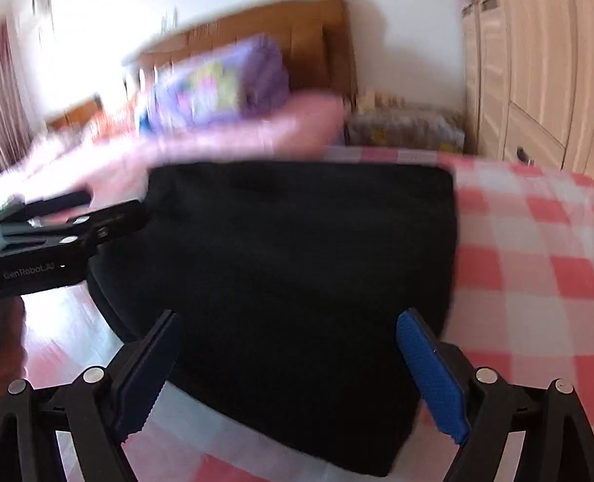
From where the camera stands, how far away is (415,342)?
0.311ft

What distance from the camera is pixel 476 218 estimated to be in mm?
273

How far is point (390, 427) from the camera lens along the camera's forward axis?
113mm

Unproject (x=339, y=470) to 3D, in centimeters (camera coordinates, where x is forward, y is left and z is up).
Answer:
(12.9, -2.4, -12.6)

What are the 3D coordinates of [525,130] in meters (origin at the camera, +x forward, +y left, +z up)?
(0.578, -0.595, 0.283)

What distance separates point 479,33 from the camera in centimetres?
83.0

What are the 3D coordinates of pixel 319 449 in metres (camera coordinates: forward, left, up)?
(0.120, -0.011, -0.101)

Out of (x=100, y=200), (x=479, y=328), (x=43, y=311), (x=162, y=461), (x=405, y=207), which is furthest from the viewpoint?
(x=100, y=200)

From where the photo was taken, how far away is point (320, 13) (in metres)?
1.232

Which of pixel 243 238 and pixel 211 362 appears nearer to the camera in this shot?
pixel 211 362

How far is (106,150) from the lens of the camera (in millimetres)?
1322

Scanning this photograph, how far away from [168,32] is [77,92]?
1.529 metres

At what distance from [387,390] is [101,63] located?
307.3 centimetres

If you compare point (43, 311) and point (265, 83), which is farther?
point (265, 83)

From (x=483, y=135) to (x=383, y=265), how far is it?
119.1 centimetres

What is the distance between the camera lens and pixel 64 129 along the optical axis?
257.7cm

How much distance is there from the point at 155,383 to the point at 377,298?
0.376 ft

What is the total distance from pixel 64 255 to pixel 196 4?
2143 millimetres

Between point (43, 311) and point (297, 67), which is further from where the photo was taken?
point (297, 67)

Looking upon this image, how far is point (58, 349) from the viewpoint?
0.719 ft

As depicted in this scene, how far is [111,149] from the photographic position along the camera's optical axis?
1.284 m

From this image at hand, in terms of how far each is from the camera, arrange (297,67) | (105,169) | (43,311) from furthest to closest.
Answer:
(297,67) → (105,169) → (43,311)

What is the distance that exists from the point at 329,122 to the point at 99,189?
912 mm
